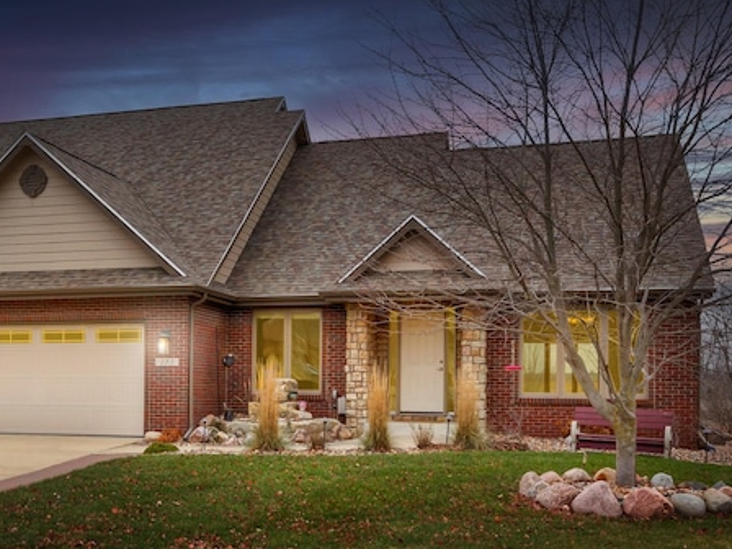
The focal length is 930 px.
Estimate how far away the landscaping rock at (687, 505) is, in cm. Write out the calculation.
Edges: (671, 504), (705, 504)
Physical size ≈ 35.4 cm
Apparent size = 705 - 671 = 34 px
Distance from the camera = focal length × physical size / apparent size = 930 × 35.4 / 34 = 968.3 cm
